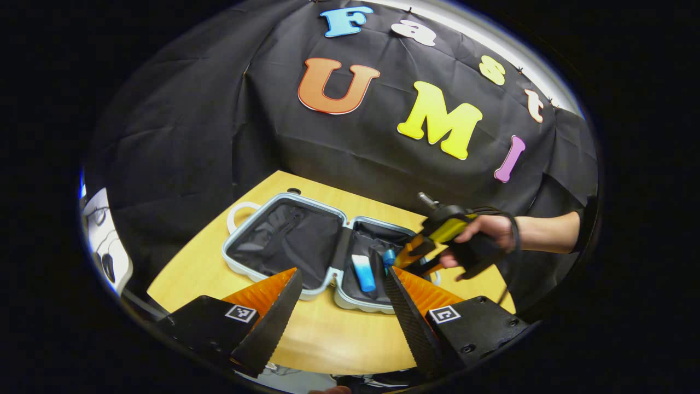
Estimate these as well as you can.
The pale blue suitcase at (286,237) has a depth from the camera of 36.2 cm.
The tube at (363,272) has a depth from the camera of 35.6 cm.
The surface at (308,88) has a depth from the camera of 53.6 cm.
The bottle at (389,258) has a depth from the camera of 42.3 cm.
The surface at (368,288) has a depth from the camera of 32.2 cm.
